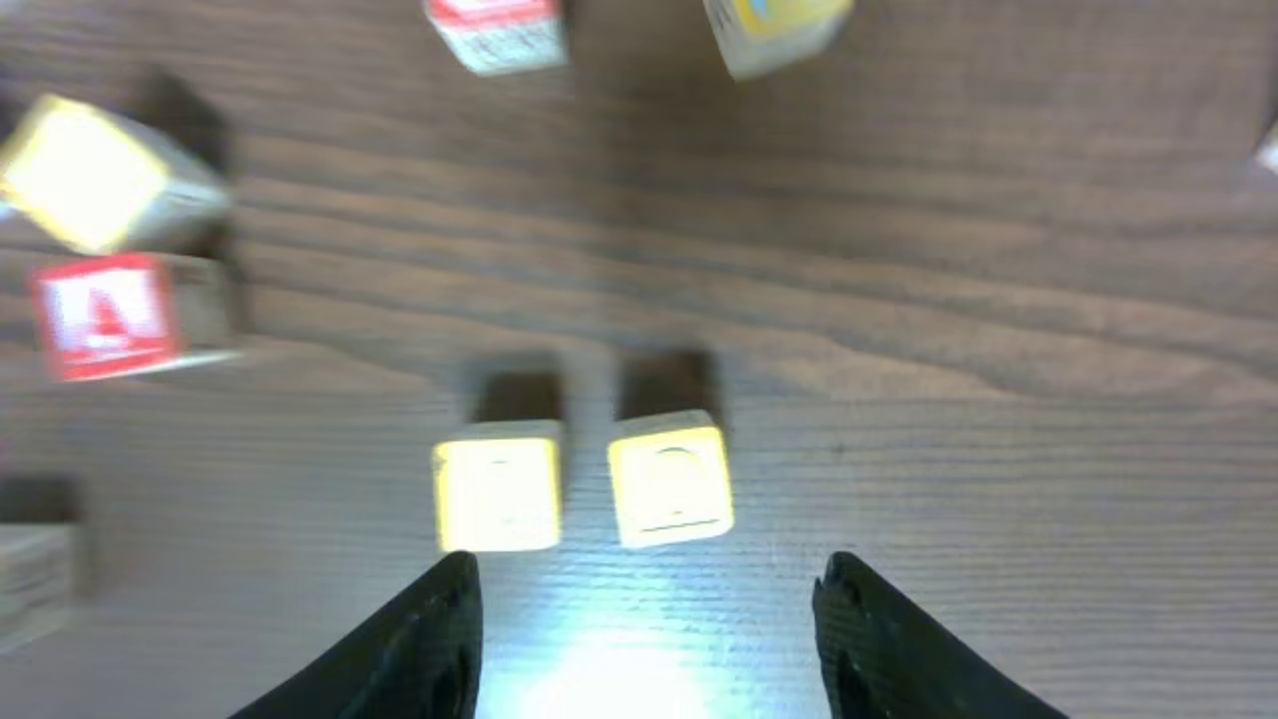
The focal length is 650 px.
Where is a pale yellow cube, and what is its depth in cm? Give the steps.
Position in the image: (667, 460)
Endpoints: (613, 486), (727, 470)
Apparent span = √((727 - 613)² + (486 - 470)²) = 115 px
True span ≈ 3.1 cm
Depth = focal length · true span / apparent span = 650 · 3.1 / 115 = 17.5 cm
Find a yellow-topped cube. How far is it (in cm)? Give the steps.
Position in the image: (500, 462)
Endpoints: (436, 486), (558, 486)
Apparent span = 558 - 436 = 122 px
True span ≈ 3.3 cm
Depth = focal length · true span / apparent span = 650 · 3.3 / 122 = 17.6 cm
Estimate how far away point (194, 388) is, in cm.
20.0
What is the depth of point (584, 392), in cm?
20.2
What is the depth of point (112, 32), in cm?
19.2
